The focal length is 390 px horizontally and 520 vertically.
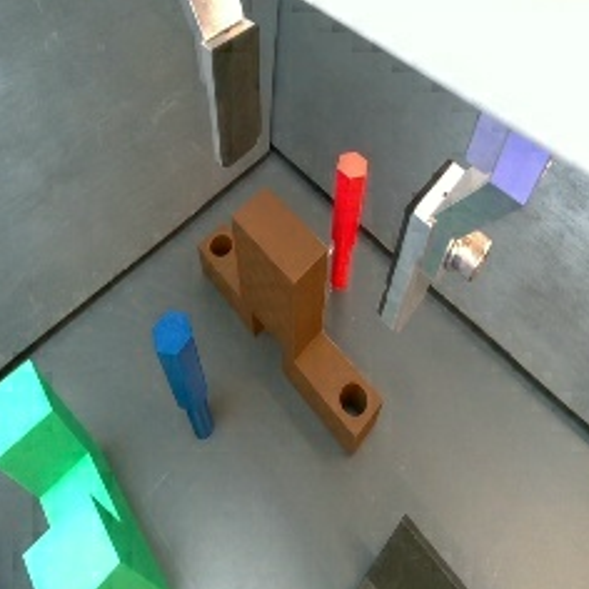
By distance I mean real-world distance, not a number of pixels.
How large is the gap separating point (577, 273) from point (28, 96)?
41.6cm

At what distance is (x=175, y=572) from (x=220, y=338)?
0.135 metres

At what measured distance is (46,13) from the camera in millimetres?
299

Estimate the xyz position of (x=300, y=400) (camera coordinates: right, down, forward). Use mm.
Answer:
(5, 62, 304)

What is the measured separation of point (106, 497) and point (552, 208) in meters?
0.309

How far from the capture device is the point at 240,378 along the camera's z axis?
0.311m

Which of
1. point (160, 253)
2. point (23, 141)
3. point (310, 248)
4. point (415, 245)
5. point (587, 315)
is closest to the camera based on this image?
point (415, 245)

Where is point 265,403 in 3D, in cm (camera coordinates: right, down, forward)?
(-2.2, 6.3, 30.2)

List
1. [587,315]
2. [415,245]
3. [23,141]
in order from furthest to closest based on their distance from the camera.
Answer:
1. [23,141]
2. [587,315]
3. [415,245]

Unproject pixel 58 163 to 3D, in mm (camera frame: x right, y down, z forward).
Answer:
(-196, -82, 317)

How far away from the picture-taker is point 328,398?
0.273m

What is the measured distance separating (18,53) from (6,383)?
0.209 metres

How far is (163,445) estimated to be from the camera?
285mm

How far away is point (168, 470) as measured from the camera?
277 millimetres

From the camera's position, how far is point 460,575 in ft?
0.826

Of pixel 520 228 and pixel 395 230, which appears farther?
pixel 395 230

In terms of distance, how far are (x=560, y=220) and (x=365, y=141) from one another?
0.153m

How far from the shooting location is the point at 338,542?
0.258 m

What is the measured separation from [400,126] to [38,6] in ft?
0.951

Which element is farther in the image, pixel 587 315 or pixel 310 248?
pixel 587 315

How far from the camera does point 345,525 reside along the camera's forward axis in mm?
264

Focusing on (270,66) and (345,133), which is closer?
(345,133)

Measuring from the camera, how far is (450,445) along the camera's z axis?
29.0 cm
